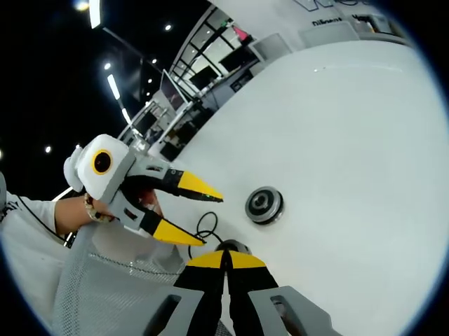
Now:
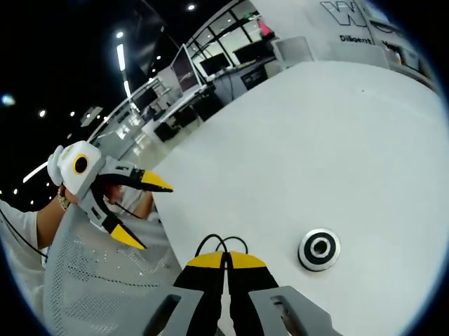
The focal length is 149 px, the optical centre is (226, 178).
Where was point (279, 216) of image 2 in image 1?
[239, 189]
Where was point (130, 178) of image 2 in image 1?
moved
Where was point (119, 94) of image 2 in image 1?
[120, 122]
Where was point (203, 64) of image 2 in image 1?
[192, 80]
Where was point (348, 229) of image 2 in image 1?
[295, 186]
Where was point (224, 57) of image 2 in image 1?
[212, 69]
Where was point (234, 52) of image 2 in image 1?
[220, 62]
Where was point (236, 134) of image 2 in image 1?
[216, 137]
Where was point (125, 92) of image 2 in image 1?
[125, 119]
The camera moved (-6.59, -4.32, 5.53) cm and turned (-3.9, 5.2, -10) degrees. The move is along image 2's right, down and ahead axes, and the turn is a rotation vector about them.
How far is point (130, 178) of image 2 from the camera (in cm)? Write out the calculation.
Same point in image 1: it moved, so can't triangulate
Depth by eye ~ 18.0 cm
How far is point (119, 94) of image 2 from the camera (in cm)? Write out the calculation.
Same point in image 1: (120, 122)
Lens distortion: too large to triangulate
Depth by eye ~ 304.3 cm
